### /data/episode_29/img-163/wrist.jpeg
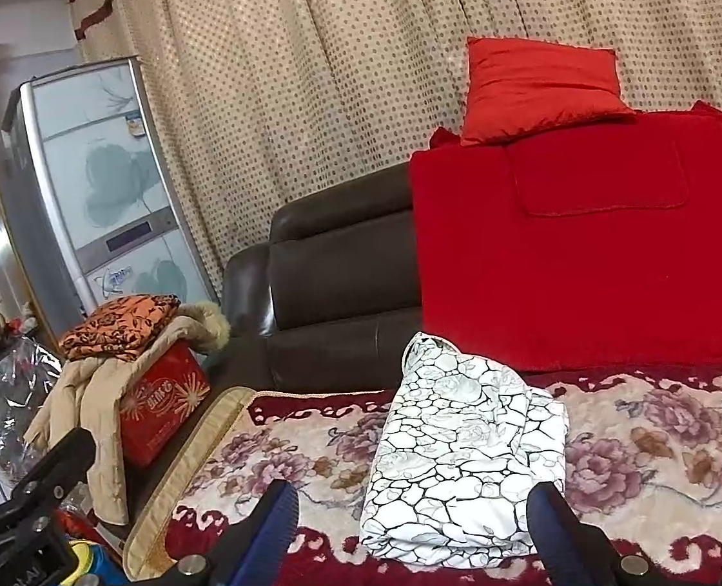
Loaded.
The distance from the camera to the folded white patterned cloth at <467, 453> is 449 millimetres.
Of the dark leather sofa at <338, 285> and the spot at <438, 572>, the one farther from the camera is the dark leather sofa at <338, 285>.
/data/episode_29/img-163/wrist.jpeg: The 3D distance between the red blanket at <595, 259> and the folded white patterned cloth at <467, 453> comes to 495 millimetres.
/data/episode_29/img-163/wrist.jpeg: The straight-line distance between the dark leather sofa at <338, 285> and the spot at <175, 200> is 775 millimetres.
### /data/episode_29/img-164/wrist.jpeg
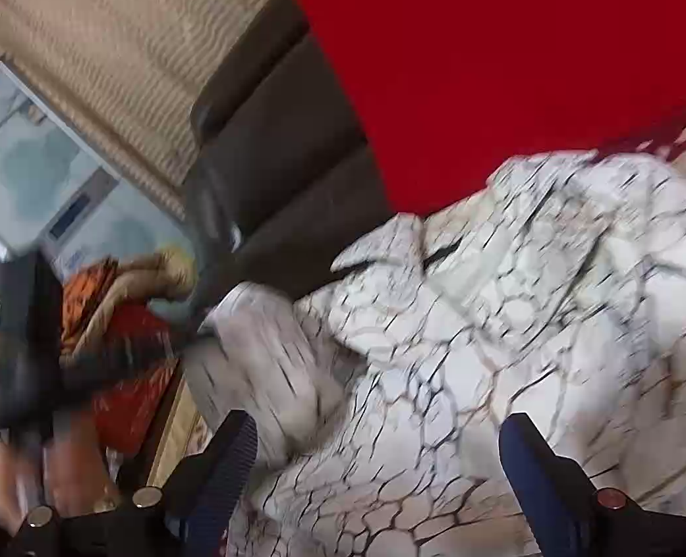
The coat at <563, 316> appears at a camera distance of 204 millimetres.
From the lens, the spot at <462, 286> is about 307 millimetres away.
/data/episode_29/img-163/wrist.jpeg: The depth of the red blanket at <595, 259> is 696 millimetres.
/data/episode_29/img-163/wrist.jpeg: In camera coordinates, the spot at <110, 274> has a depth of 1095 millimetres.
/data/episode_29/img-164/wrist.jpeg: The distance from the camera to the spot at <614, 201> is 198 millimetres.
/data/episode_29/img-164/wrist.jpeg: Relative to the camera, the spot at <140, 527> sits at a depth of 61 millimetres.
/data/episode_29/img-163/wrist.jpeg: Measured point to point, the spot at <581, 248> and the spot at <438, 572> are 650 millimetres apart.
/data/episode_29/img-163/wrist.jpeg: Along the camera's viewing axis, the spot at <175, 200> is 1329 millimetres out.
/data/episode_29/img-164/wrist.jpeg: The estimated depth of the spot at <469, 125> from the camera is 440 millimetres.
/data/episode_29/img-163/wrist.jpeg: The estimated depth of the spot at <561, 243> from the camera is 740 millimetres.
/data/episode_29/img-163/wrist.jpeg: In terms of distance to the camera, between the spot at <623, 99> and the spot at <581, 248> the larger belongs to the spot at <623, 99>.
